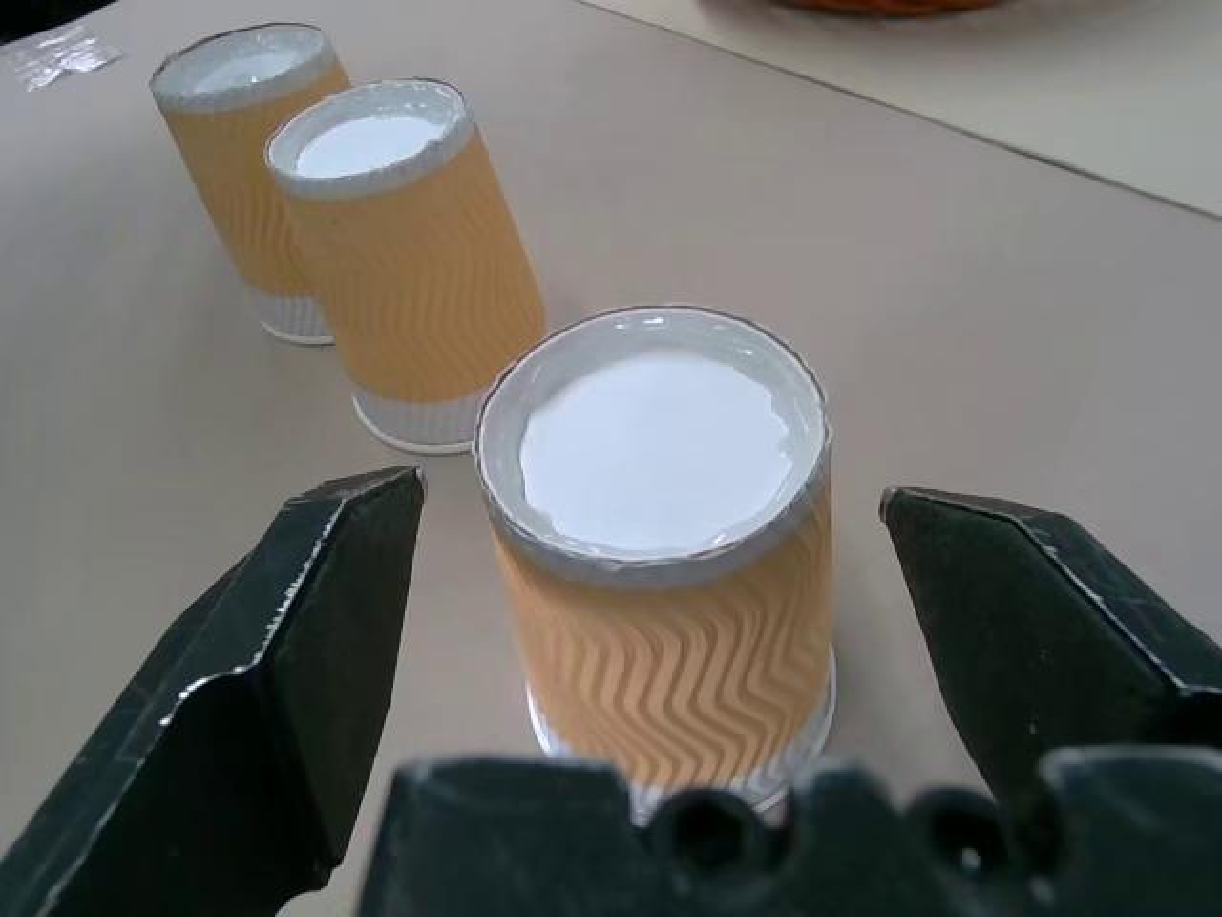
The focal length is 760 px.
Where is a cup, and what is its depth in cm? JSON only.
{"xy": [655, 444], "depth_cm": 11.6}
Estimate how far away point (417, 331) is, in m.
0.204
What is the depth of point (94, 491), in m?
0.238
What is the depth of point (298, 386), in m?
0.259
